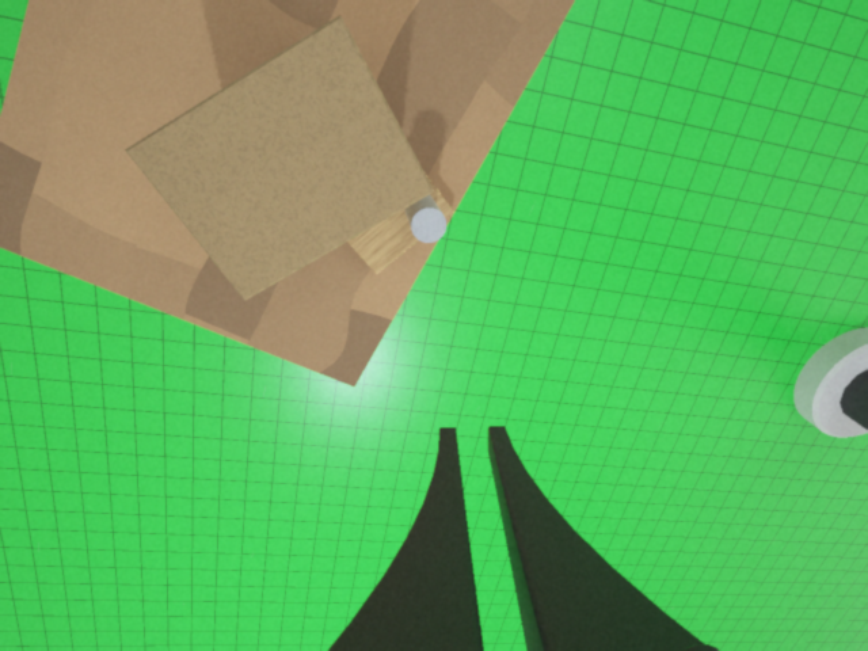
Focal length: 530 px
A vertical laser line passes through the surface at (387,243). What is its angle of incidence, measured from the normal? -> 0°.
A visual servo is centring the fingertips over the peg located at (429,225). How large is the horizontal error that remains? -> 12 mm.
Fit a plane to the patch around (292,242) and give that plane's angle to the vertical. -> 90°.
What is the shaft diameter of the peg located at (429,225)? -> 18 mm.
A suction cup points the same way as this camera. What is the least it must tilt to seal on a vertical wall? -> 63°.
